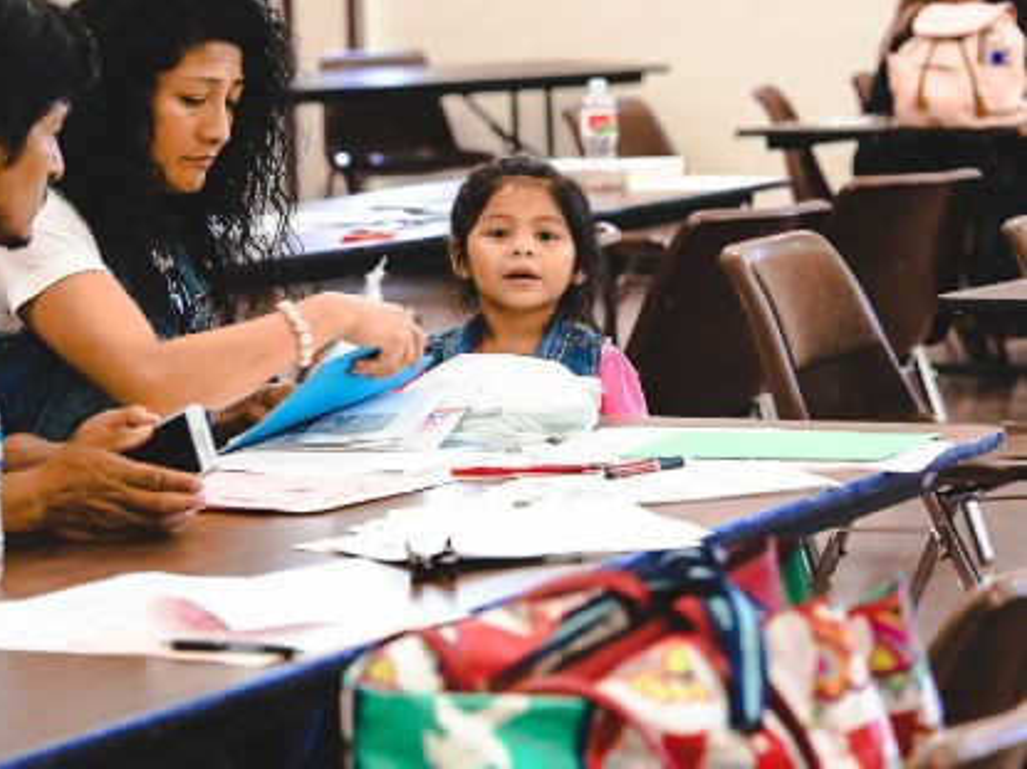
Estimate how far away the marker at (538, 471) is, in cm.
422.0
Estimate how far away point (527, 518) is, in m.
3.68
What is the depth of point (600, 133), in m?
10.29
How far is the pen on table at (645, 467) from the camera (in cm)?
416.3
